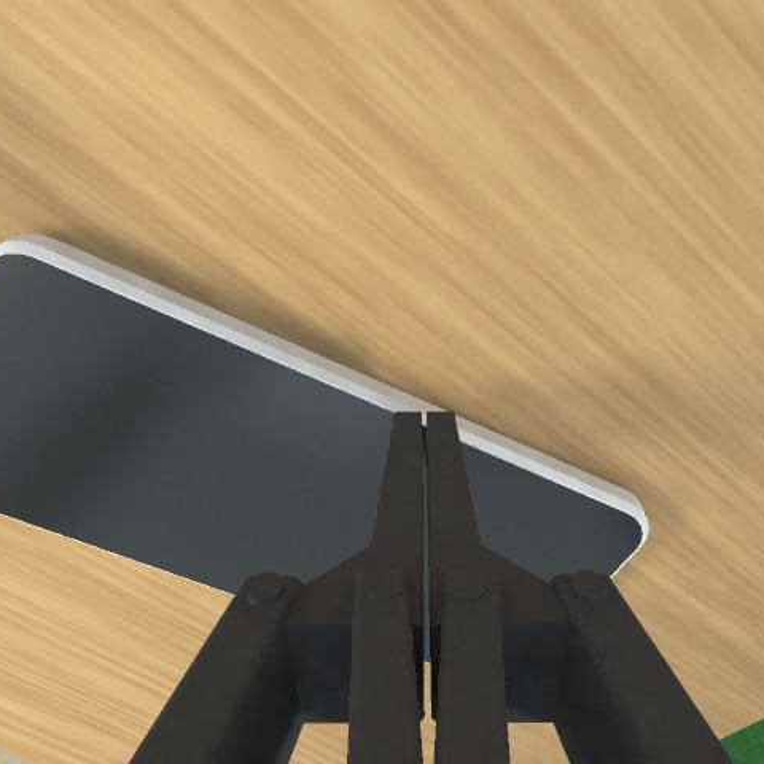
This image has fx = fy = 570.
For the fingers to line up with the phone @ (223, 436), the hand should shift 0.05 meters left.
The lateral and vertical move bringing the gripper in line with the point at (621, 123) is 0.03 meters right and 0.06 meters up.
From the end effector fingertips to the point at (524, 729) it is 0.13 meters.
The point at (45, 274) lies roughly 0.08 meters from the fingertips.
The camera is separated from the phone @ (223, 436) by 0.13 meters.
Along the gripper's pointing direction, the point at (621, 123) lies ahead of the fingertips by 0.01 meters.
